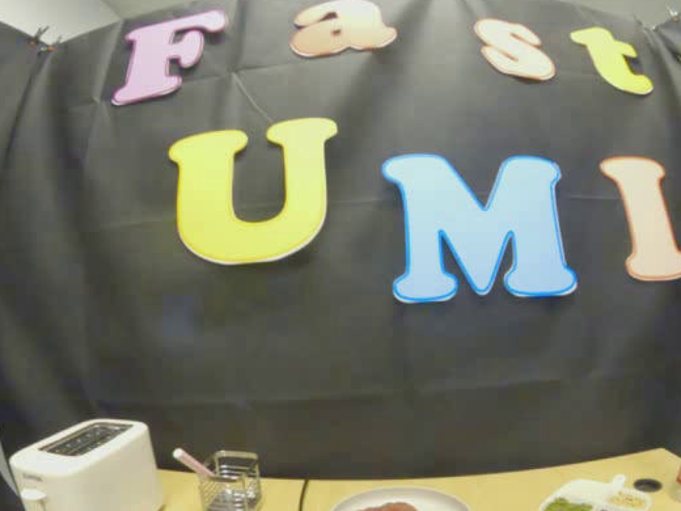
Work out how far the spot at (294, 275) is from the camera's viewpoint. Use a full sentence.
From the viewpoint of this photo, the spot at (294, 275) is 79.7 cm away.
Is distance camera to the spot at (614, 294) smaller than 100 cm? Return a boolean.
True
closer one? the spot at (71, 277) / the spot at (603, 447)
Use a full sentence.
Measured from the camera, the closer of the spot at (71, 277) and the spot at (603, 447) is the spot at (603, 447).
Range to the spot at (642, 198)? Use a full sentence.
The z-distance from the camera to the spot at (642, 198) is 77.9 cm.
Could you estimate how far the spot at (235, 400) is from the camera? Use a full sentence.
The depth at the spot at (235, 400) is 75.2 cm.
